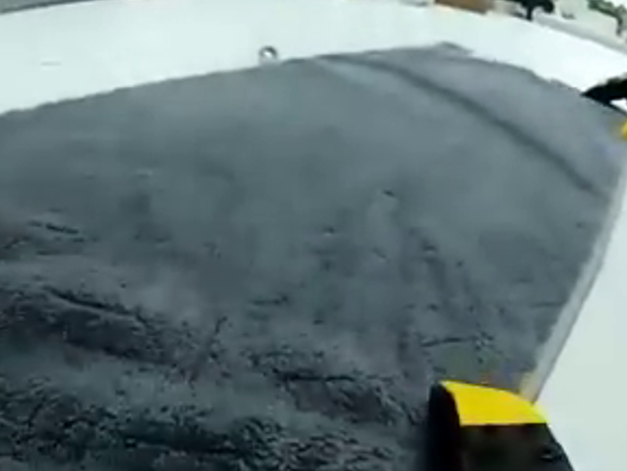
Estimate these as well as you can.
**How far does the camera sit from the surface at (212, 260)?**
roughly 16.9 cm

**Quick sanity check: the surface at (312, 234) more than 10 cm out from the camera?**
yes

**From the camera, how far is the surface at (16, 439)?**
roughly 9.1 cm

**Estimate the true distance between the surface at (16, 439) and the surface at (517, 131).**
roughly 38.5 cm

